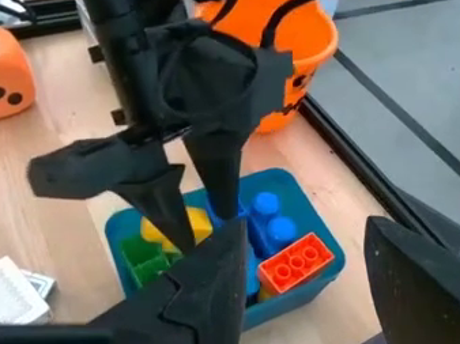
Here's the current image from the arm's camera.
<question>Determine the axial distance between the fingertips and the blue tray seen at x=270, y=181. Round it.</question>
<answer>31 centimeters along the approach axis.</answer>
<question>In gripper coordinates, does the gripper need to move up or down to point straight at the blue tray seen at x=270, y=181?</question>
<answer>It's down.</answer>
